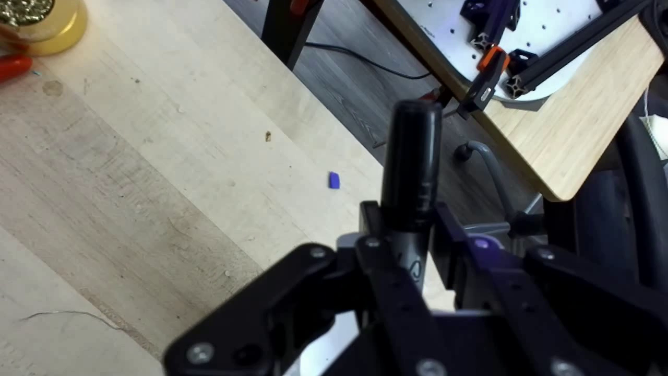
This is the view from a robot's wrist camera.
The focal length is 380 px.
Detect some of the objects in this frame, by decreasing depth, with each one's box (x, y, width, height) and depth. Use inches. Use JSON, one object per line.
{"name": "white perforated board", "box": [398, 0, 203, 101], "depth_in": 19.5}
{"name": "black orange clamp", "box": [457, 46, 53, 73], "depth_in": 17.1}
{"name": "small blue block", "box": [329, 172, 11, 17], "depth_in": 12.8}
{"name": "red plastic handle", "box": [0, 54, 33, 29], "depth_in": 10.0}

